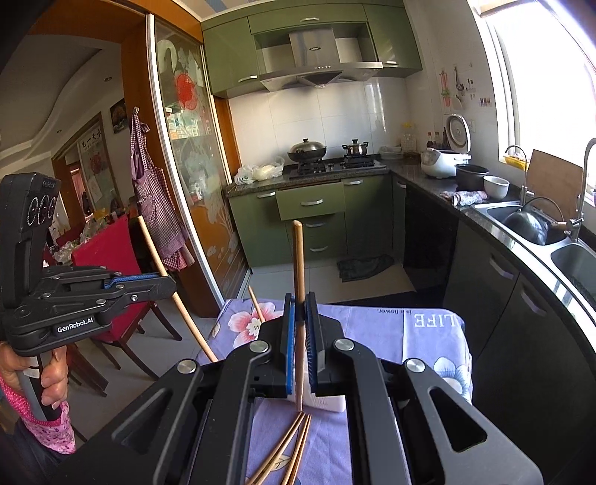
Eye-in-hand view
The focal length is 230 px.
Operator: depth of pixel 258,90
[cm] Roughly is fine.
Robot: 175
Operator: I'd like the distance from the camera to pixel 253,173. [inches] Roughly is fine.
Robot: 72
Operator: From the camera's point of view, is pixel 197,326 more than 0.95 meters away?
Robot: yes
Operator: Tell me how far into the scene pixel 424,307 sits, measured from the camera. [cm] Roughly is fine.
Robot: 127
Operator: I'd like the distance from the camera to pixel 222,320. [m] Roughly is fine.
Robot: 0.59
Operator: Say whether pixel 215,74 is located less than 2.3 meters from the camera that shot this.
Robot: yes
